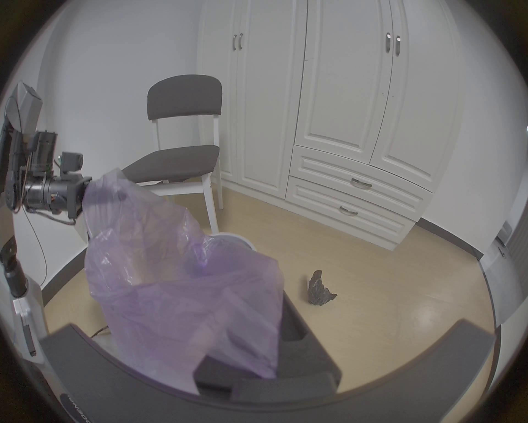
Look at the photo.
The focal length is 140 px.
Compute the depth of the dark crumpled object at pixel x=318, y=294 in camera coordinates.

About 409 mm

